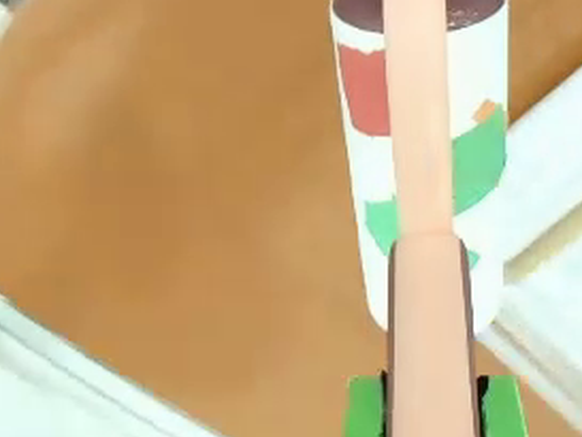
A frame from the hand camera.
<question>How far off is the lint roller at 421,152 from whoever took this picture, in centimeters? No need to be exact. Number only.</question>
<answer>15</answer>
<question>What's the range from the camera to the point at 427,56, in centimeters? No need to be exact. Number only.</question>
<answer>14</answer>
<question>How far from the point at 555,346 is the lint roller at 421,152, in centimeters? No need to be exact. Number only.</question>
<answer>49</answer>
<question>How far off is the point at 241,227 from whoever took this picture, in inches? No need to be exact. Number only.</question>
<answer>21</answer>
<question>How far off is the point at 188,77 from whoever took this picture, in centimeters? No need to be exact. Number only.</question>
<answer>47</answer>
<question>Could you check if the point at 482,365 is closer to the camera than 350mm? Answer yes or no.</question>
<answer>no</answer>
